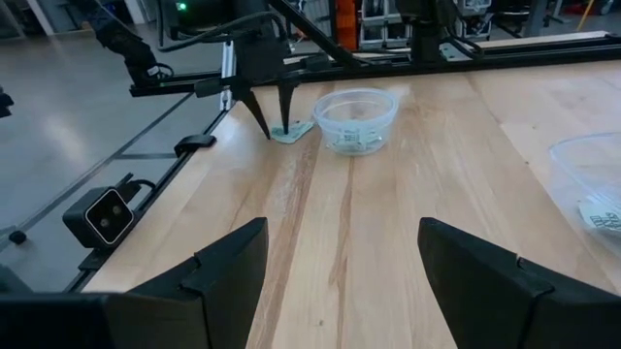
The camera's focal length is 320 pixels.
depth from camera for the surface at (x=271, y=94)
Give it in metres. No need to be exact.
0.59 m

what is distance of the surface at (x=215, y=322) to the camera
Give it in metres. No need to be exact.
0.07 m

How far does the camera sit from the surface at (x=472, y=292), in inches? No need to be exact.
3 in

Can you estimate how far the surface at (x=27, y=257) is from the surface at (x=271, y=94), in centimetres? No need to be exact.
160 cm

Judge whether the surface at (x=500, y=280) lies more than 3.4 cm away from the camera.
yep

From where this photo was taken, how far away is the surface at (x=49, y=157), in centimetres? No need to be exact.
227 cm

